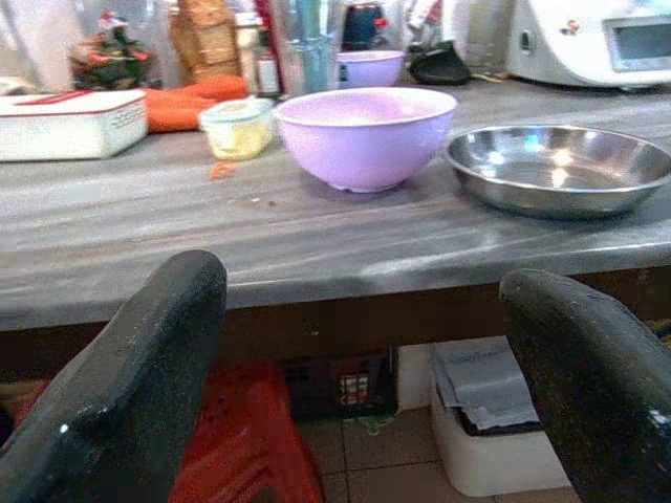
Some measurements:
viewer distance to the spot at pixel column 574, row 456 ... 7.3 centimetres
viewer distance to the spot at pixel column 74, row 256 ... 27.8 centimetres
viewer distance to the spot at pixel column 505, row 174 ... 34.1 centimetres
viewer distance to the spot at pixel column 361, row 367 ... 94.4 centimetres
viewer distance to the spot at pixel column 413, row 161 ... 31.1 centimetres
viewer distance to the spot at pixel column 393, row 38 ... 78.9 centimetres
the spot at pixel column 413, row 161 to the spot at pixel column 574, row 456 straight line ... 25.9 centimetres
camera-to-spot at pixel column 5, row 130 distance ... 46.2 centimetres
